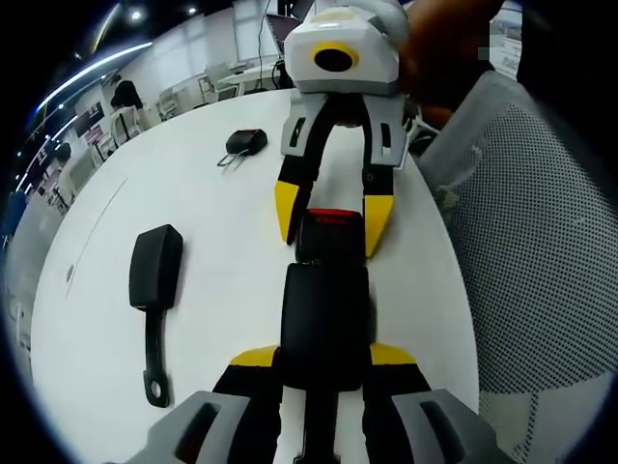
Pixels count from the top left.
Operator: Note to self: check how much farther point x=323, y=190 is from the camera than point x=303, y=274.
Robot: Depth-wise, point x=323, y=190 exceeds point x=303, y=274 by 8.8 centimeters.
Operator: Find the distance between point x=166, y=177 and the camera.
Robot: In camera coordinates, point x=166, y=177 has a depth of 24.8 centimeters.
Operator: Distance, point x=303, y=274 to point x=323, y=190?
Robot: A straight line from point x=303, y=274 to point x=323, y=190 would be 11.5 centimeters long.
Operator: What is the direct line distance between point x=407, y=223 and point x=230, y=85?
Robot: Point x=407, y=223 and point x=230, y=85 are 225.8 centimeters apart.
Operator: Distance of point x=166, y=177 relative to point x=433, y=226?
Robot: Taking depth into account, point x=433, y=226 and point x=166, y=177 are 37.5 centimeters apart.
